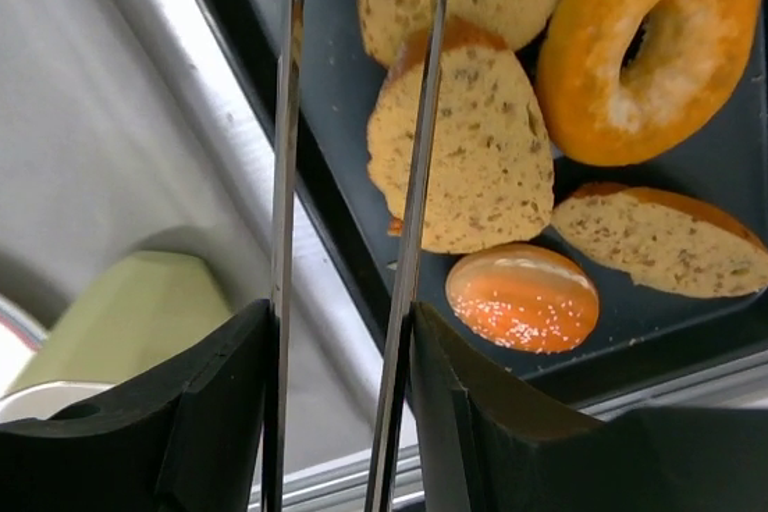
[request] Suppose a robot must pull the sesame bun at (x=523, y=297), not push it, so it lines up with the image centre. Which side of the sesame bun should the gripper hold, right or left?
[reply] left
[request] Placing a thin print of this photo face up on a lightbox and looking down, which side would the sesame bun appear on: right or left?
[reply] right
